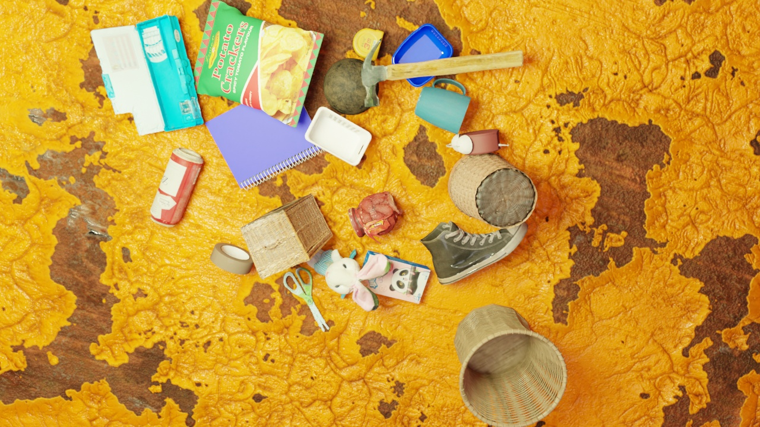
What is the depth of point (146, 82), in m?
1.107
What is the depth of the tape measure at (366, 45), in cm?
115.5
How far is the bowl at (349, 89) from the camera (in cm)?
116.0
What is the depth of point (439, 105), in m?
1.125
